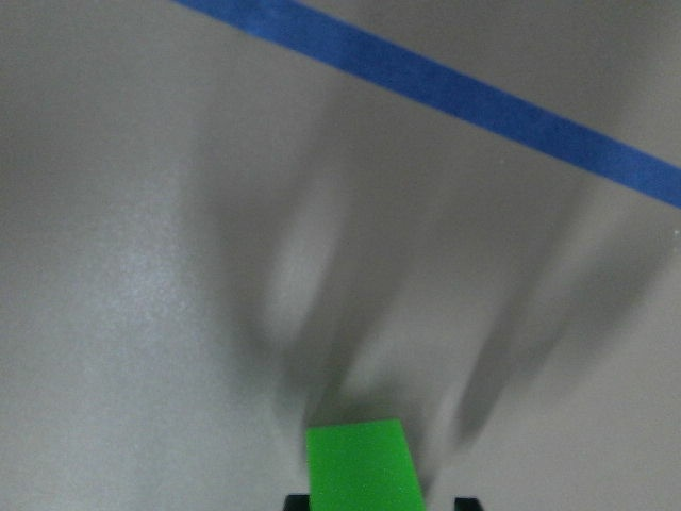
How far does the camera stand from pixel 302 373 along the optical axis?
0.509 feet

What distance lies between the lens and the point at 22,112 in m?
0.115

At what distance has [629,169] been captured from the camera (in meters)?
0.138

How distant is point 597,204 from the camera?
0.141 metres

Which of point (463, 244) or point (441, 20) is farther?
point (463, 244)

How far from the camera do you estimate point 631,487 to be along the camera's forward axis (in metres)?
0.194

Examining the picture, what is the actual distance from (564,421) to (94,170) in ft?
0.560

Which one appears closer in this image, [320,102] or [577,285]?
[320,102]

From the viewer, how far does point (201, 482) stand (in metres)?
0.169

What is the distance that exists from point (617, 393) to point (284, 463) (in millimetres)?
119

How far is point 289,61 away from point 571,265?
10.1 centimetres

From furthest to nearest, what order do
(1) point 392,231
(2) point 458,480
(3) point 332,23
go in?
(2) point 458,480
(1) point 392,231
(3) point 332,23

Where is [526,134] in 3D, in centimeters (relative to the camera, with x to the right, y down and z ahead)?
(4.9, -3.2, 13.1)

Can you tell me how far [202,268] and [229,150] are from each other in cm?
3.4

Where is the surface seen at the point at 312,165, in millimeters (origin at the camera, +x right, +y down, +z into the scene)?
(-8, -23, 128)

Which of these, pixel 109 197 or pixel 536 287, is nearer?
pixel 109 197

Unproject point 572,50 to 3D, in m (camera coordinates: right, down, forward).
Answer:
(0.057, -0.050, 0.122)

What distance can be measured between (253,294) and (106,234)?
42mm

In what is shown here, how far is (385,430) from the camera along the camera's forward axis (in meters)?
0.159

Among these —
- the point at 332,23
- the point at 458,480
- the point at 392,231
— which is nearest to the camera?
the point at 332,23

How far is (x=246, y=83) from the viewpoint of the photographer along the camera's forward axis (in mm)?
118

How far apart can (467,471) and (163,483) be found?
4.24 inches

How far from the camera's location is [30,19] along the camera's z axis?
10.8 centimetres
